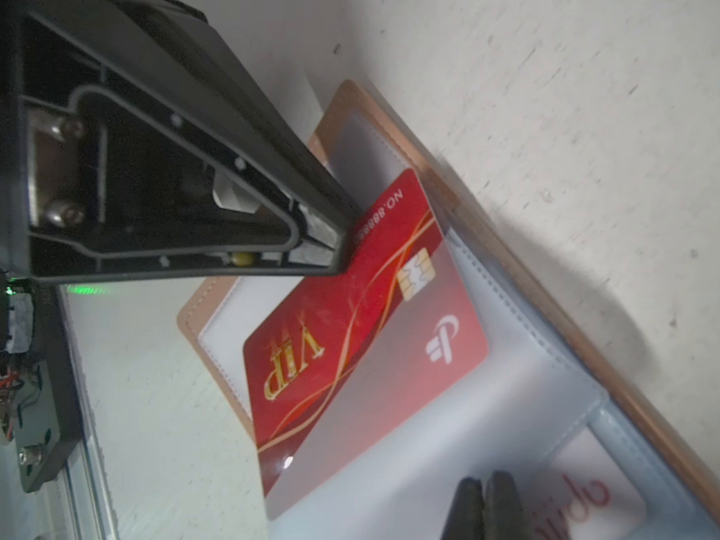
- Give me the depth of the point at (587, 465). [centimeters]
- 8.1 centimeters
- Looking at this photo, would you say the point at (276, 489) is nearer to the camera than the point at (559, 522)?
- no
- Tell me the distance between the camera and the point at (35, 198). [centimeters]
- 12.6 centimeters
- How much distance separates the camera from the point at (434, 67) (centimeters)?
- 11.6 centimeters
- What distance separates the point at (239, 340) from the camera (centimeters)?
- 17.4 centimeters
- 12 centimeters: is the point at (62, 310) farther than that from the camera?
- yes
